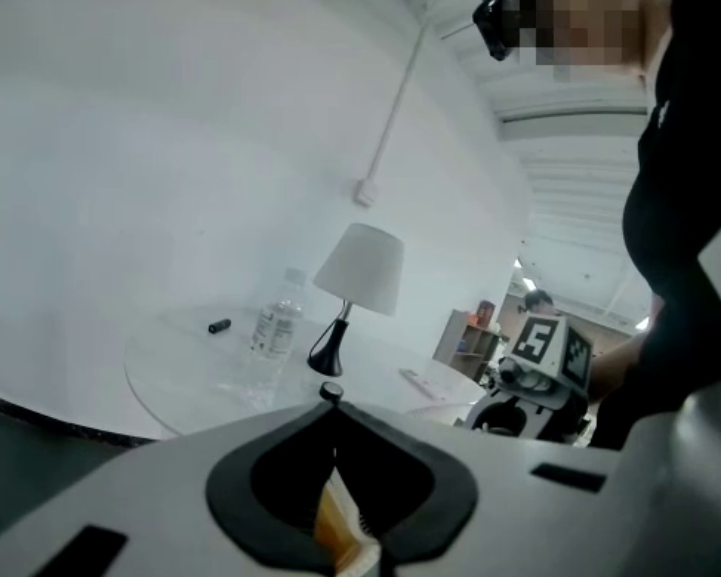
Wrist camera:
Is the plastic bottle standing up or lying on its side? The plastic bottle is standing upright.
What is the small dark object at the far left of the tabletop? It is a small black cylinder lying on its side, but exactly what it is isn't clear.
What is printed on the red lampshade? The lampshade is white and plain.
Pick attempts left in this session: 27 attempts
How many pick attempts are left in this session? There are 27 attempts left in this session.
Find the distance between the round white table located at [182, 370] and the camera. Use feet. A rough figure will do. Answer in a sentence. From the lens, the round white table located at [182, 370] is about 1 foot away.
Depth of the surface at [344, 176] from the viewer (feet)? A rough figure will do. Answer in a sentence. Measured from the camera, the surface at [344, 176] is 3 feet away.
